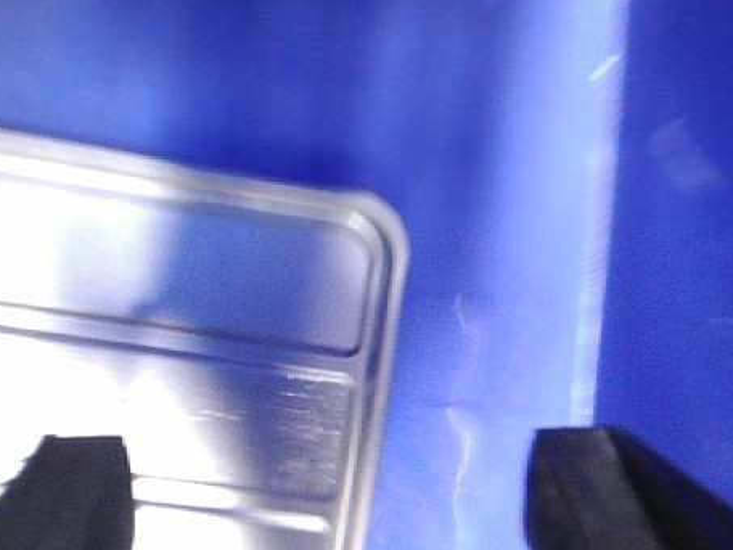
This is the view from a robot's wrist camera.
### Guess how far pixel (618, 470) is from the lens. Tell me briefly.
Roughly 3.8 inches from the viewpoint.

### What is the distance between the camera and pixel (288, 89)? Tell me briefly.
Looks like 9.0 inches.

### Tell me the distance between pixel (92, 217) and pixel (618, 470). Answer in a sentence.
I'd say 6.2 inches.

